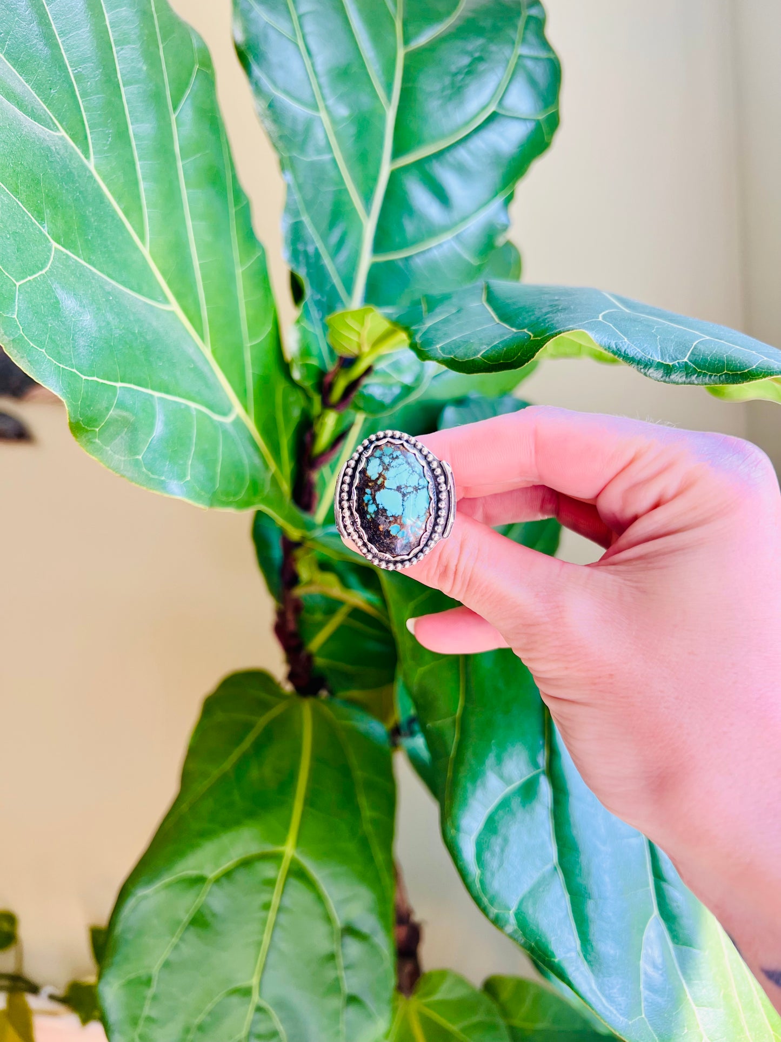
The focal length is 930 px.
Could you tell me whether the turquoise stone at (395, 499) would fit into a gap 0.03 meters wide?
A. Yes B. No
A. Yes

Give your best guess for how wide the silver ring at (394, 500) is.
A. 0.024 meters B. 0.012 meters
A. 0.024 meters

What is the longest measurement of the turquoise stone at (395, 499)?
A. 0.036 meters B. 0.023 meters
B. 0.023 meters

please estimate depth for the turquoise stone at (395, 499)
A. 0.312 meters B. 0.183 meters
B. 0.183 meters

